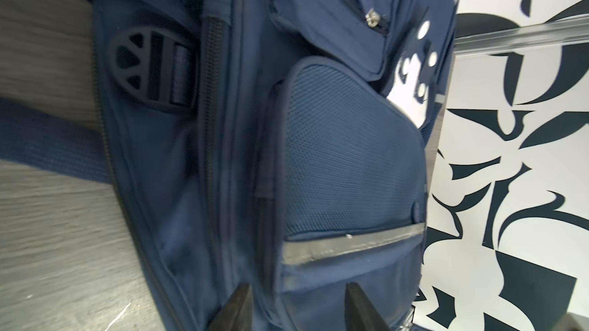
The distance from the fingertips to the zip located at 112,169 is 10.1 cm.
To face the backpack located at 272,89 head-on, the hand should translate 1.0 cm left and 7.2 cm up.
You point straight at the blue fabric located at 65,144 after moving 11.0 cm left and 5.1 cm up.
